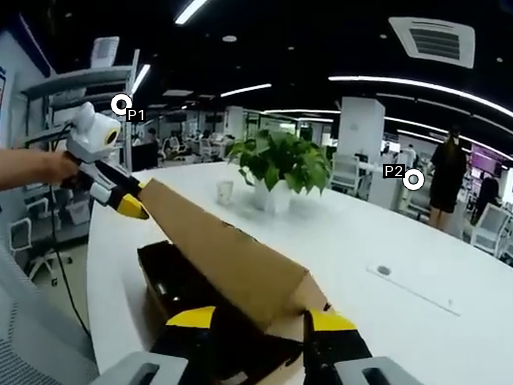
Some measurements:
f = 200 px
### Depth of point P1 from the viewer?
108.8 in

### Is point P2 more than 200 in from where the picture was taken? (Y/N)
N

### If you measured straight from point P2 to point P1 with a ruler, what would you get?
190.5 in

